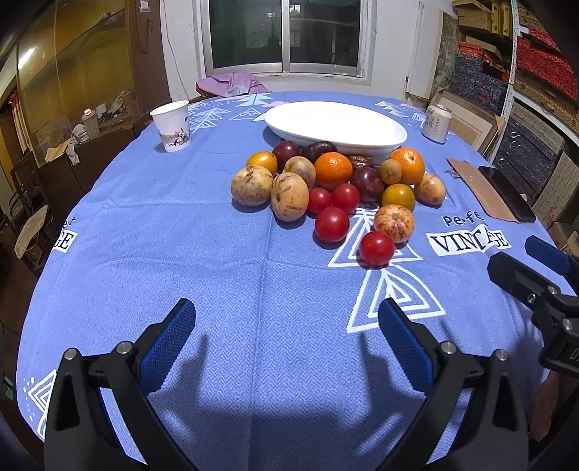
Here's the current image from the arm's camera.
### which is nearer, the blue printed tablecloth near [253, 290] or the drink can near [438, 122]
The blue printed tablecloth.

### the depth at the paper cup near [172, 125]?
31.3 cm.

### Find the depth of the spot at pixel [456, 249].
18.9 cm.

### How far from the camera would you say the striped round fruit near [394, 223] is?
18.4 cm.

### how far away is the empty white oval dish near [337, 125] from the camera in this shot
39.6 cm.

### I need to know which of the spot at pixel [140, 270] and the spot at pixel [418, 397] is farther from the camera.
The spot at pixel [140, 270].

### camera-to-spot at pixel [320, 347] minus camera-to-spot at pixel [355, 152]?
-14.4 cm.

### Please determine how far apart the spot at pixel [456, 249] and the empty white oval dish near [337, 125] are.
32.6 cm.

